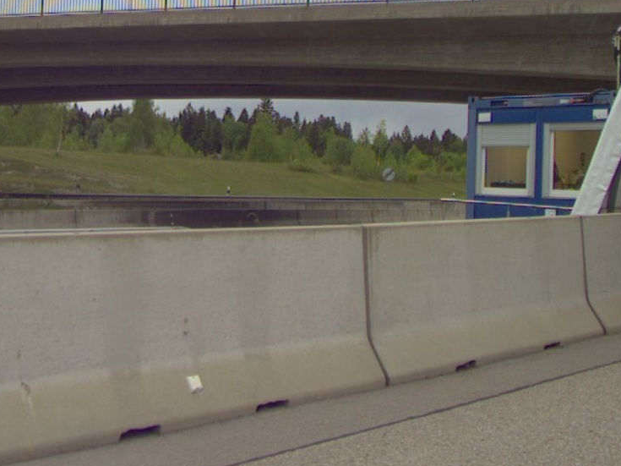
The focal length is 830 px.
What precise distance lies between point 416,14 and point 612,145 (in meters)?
17.1

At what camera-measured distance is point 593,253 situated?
31.0 feet

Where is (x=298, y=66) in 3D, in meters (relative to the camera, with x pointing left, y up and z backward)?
(0.45, 5.78, -30.42)

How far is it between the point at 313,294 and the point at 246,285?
66 centimetres

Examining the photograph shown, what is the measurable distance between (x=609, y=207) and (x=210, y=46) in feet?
68.8

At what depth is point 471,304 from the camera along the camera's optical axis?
766cm

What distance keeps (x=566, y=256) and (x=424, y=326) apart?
2.47 meters

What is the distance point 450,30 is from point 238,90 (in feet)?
48.0

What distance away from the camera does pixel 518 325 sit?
8.14m

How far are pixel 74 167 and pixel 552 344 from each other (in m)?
61.2

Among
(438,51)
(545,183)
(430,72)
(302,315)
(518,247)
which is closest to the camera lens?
(302,315)

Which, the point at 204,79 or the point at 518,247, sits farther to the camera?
the point at 204,79

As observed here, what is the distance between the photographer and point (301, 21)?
2746cm

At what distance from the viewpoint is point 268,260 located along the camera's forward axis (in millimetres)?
5845

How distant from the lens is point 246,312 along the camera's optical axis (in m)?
5.67

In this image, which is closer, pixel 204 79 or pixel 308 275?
pixel 308 275

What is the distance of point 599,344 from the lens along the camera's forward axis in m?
8.58

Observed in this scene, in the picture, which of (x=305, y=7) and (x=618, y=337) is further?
(x=305, y=7)

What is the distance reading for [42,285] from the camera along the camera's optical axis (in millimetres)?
4485

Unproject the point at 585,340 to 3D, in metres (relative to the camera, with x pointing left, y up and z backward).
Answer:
(-2.51, -0.96, -8.73)

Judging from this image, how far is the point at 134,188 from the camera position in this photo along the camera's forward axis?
206 ft

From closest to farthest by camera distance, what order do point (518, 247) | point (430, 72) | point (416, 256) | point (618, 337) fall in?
point (416, 256), point (518, 247), point (618, 337), point (430, 72)

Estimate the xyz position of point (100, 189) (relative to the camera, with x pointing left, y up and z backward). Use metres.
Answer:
(14.92, 2.93, -58.02)
